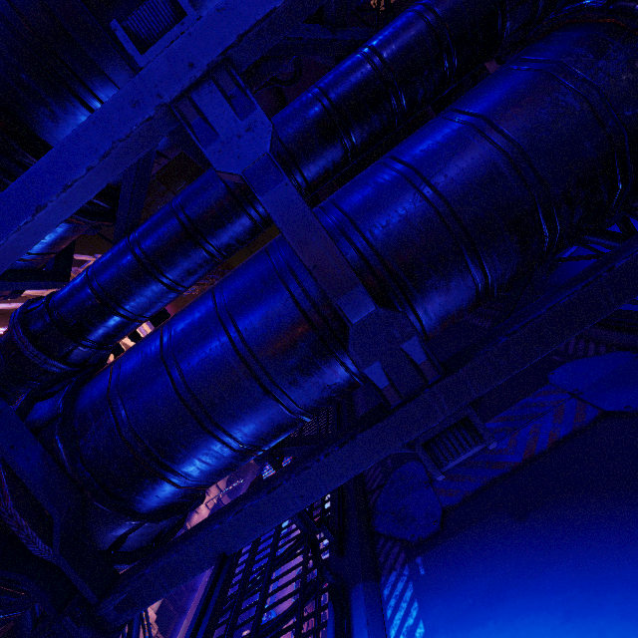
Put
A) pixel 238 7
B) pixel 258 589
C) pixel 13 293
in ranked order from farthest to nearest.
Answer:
pixel 13 293, pixel 258 589, pixel 238 7

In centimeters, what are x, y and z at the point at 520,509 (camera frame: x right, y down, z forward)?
(160, 152, 254)

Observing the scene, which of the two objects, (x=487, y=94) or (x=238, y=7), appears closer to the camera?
(x=238, y=7)

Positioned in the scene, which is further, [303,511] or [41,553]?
[303,511]

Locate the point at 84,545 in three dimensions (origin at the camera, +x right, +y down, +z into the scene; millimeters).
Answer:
(-1531, 1479, 2080)

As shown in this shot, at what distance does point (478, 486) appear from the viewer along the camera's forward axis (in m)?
2.94

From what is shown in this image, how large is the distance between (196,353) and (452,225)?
1.77m

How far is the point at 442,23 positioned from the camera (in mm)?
2398

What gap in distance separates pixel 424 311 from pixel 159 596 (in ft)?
7.81

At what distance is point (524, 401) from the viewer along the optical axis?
11.6ft

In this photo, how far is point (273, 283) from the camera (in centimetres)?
204

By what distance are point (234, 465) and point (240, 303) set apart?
1240 millimetres

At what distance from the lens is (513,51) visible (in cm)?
281

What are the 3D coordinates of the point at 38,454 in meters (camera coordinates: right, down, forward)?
(-1.77, 0.85, 2.01)

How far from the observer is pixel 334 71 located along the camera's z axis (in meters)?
2.57

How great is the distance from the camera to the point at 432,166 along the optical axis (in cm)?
192

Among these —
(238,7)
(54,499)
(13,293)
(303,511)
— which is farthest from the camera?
(13,293)

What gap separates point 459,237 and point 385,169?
668mm

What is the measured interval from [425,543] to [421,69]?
3938mm

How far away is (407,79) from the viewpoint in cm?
250

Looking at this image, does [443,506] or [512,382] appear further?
[512,382]

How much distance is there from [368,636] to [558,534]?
4.99ft

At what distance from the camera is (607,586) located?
1832 mm
